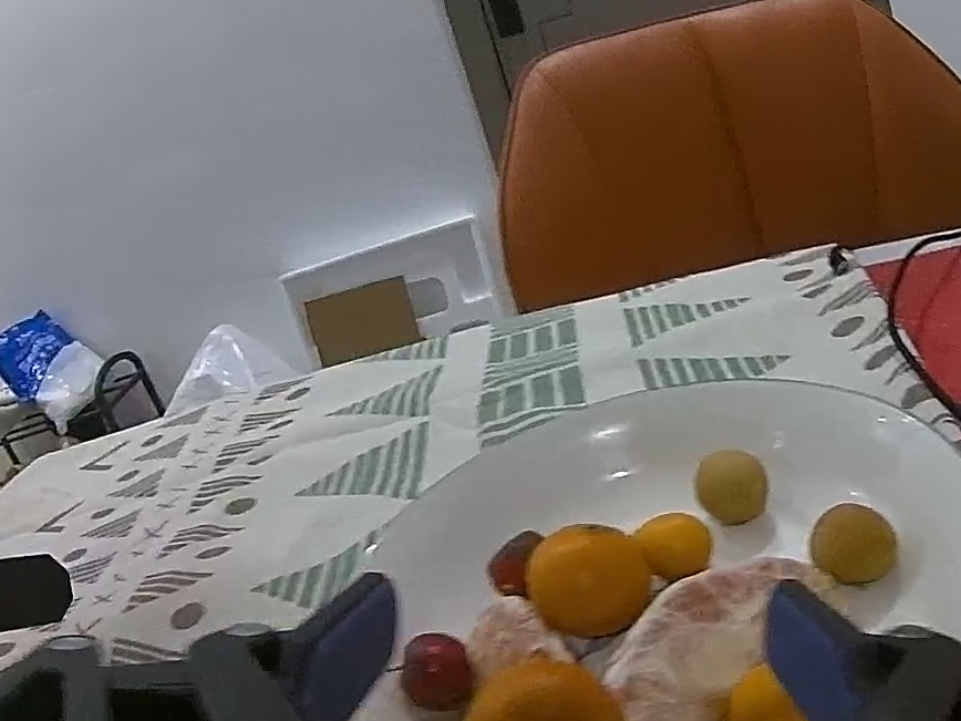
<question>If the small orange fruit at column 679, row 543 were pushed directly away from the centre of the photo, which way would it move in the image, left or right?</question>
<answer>right</answer>
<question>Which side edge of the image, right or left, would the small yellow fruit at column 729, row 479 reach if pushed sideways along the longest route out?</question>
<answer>left</answer>
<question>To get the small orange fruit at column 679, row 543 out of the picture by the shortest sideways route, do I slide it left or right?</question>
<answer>right</answer>
